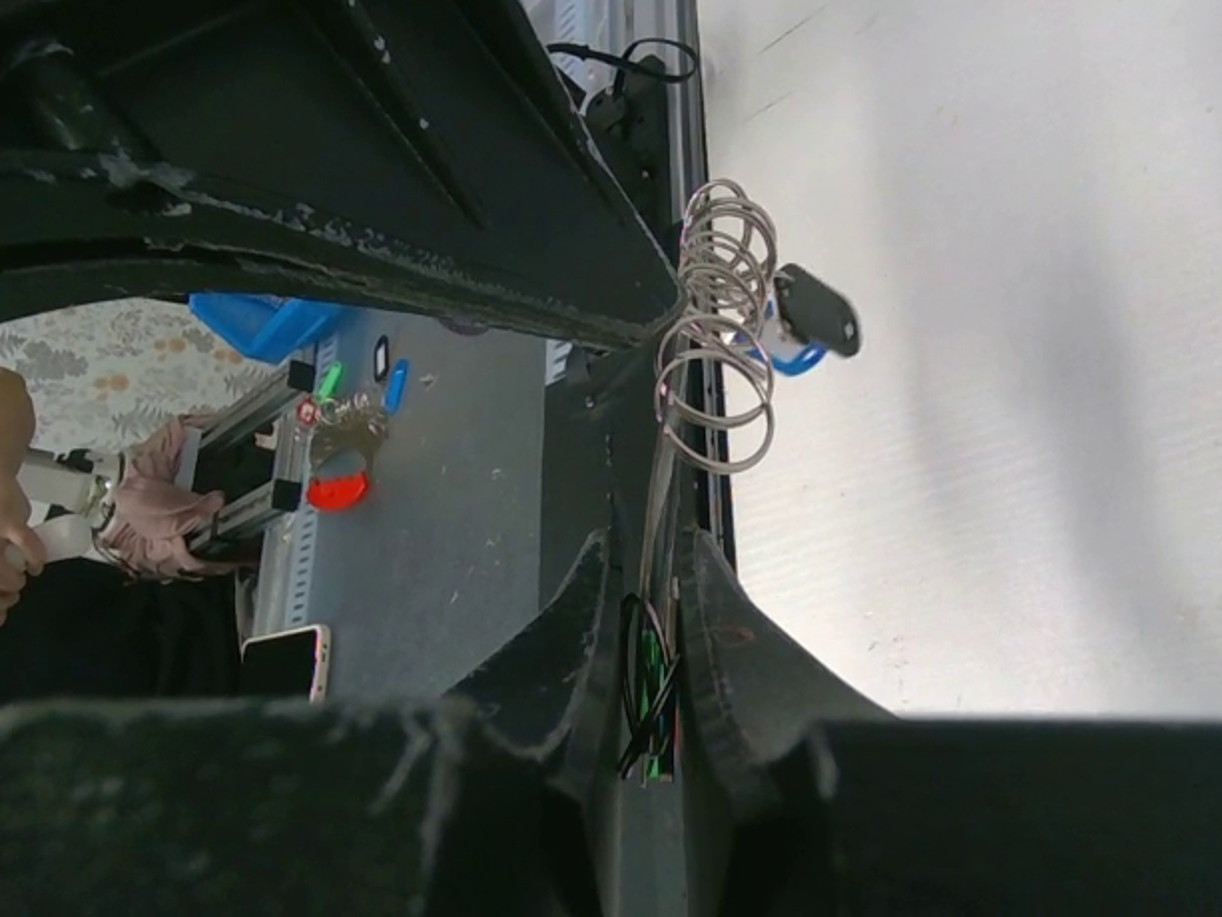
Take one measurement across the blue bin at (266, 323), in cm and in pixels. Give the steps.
True size ≈ 11.9 cm
Opposite edges: (201, 322), (326, 336)
Apparent size = √((326 - 201)² + (336 - 322)²) = 126 px
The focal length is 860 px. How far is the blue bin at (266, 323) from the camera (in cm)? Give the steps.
Distance from the camera = focal length · true size / apparent size = 860 · 11.9 / 126 = 81.2 cm
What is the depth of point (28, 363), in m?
2.160
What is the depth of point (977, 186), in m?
0.374
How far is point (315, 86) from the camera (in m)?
0.127
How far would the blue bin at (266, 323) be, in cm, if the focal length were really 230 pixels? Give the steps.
Distance from the camera = focal length · true size / apparent size = 230 · 11.9 / 126 = 21.7 cm
